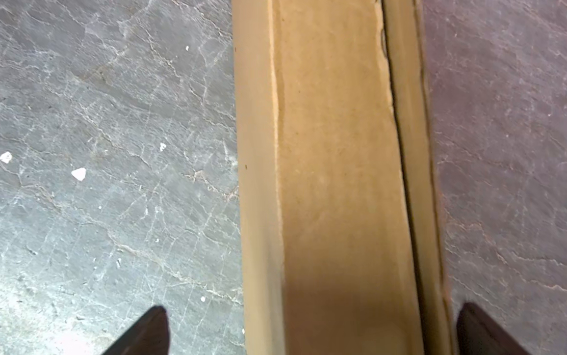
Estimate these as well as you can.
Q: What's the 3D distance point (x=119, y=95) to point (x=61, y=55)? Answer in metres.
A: 0.051
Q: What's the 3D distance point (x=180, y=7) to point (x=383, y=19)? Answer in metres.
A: 0.237
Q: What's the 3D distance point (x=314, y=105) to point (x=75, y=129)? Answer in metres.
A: 0.235
